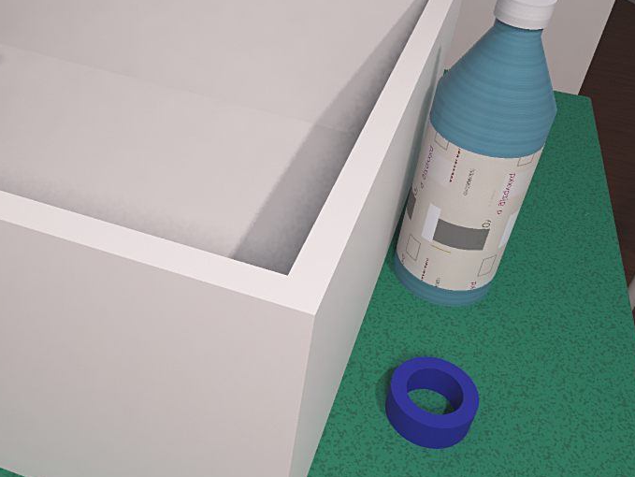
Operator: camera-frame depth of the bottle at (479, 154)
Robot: 399 millimeters
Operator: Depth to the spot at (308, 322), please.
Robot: 219 millimeters
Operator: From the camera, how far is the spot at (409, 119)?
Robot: 362 millimeters
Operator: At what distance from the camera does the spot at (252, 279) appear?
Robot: 225 millimeters
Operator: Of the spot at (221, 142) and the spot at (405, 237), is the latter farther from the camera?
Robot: nope
